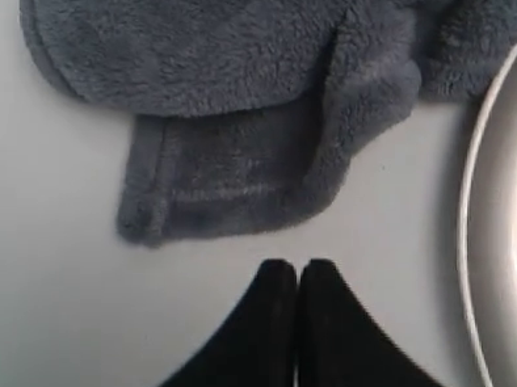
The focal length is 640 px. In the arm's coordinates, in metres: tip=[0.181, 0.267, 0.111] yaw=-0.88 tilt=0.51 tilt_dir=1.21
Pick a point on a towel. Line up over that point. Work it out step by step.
Towel: pixel (270, 16)
Spot straight below the gripper: (376, 279)
Gap right in the image ≈ -0.028 m
Gap up in the image ≈ 0.085 m
Image right, in the arm's axes = (cos(yaw), sin(yaw)) = (cos(-0.88), sin(-0.88)) = (0.637, -0.771)
Image up, in the arm's axes = (-sin(yaw), cos(yaw)) = (0.771, 0.637)
Move = gap right × image right + gap up × image up = -0.028 × (0.637, -0.771) + 0.085 × (0.771, 0.637) = (0.048, 0.076) m
Target = tip + move = (0.181, 0.267) + (0.048, 0.076) = (0.229, 0.343) m
Distance to move = √(0.048² + 0.076²) = 0.090 m
Lined up already (within 0.02 m)? 0.090 ≥ 0.02, so no
